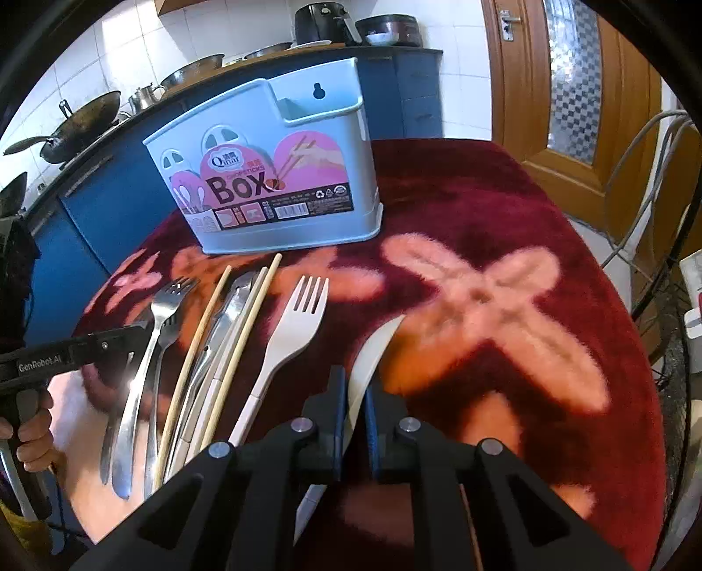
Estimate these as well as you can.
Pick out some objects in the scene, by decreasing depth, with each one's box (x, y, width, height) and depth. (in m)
- blue cabinet: [358, 56, 47, 83]; 0.762 m
- metal fork: [143, 311, 38, 189]; 0.170 m
- white fork: [229, 276, 100, 170]; 0.153 m
- wooden chopstick: [186, 267, 82, 195]; 0.138 m
- wooden chopstick: [152, 265, 80, 228]; 0.122 m
- wooden chopstick: [201, 253, 81, 197]; 0.112 m

